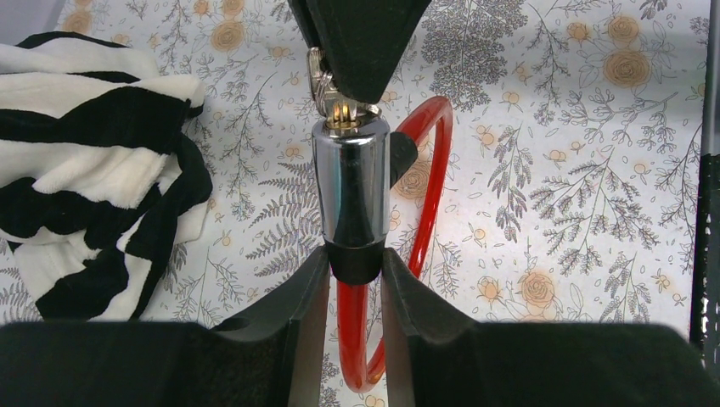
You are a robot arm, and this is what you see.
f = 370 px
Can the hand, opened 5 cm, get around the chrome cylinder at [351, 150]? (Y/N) Y
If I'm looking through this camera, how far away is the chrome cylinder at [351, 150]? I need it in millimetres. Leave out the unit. 107
